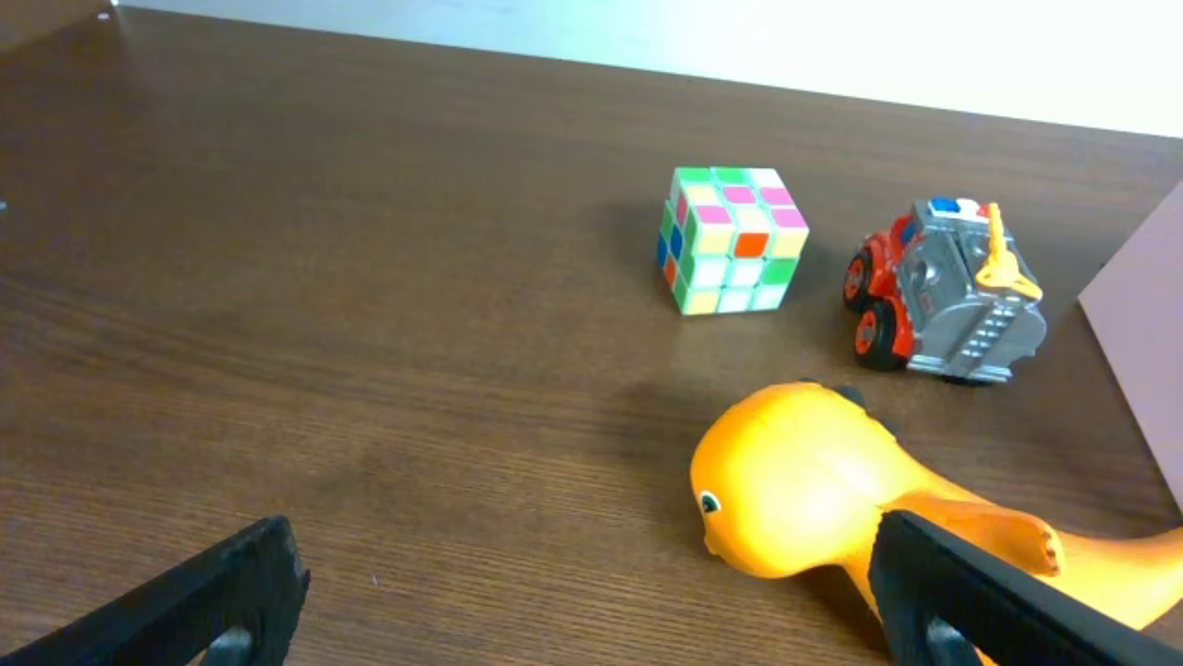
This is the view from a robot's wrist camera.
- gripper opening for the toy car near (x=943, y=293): 9.6 cm
